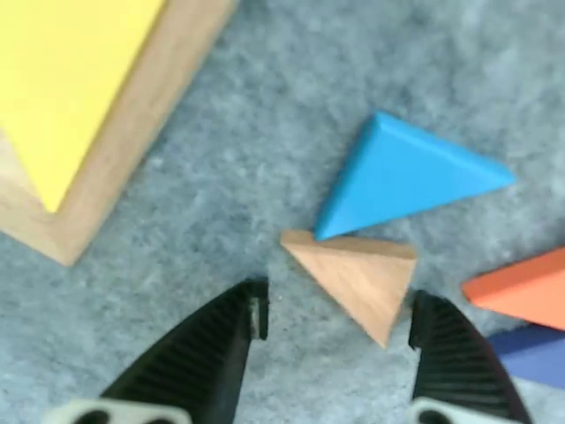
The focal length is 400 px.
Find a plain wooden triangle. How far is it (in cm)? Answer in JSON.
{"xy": [365, 273], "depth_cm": 10.2}
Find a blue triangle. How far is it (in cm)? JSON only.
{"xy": [403, 171], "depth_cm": 8.7}
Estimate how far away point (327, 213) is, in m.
0.096
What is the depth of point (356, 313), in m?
0.109
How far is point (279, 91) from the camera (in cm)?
8.8
